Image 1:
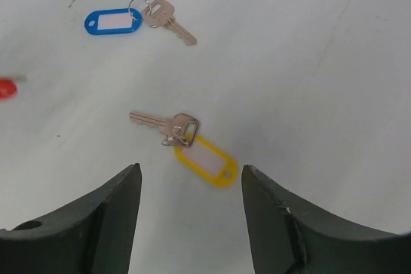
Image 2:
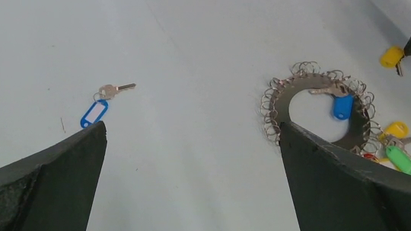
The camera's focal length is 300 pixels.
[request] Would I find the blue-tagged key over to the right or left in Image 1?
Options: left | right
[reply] left
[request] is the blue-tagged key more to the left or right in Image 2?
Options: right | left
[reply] right
